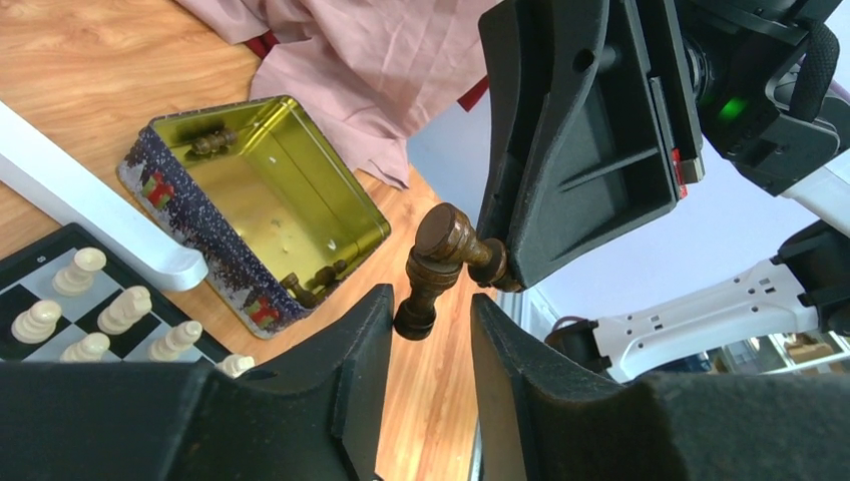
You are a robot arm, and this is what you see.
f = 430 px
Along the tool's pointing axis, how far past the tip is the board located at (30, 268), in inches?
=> Around 2.0 in to go.
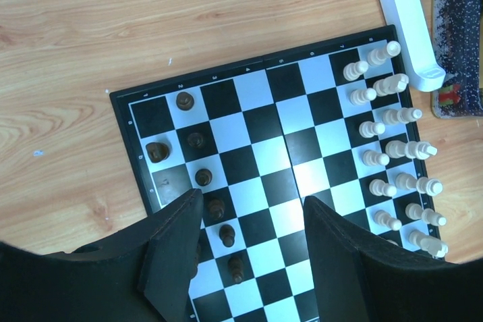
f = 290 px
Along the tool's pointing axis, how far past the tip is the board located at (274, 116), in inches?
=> Around 5.1 in to go.
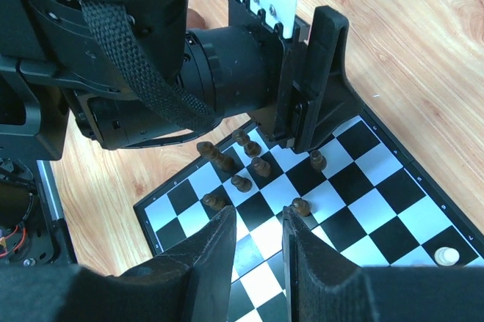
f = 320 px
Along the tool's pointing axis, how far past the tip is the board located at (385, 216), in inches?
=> Around 2.9 in to go.
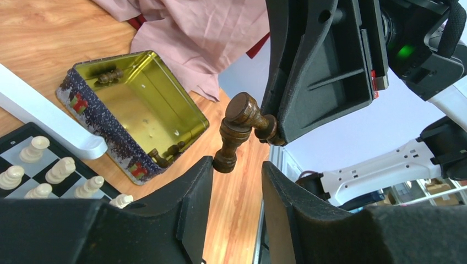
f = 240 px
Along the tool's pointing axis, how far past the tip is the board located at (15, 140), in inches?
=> Around 2.3 in to go.
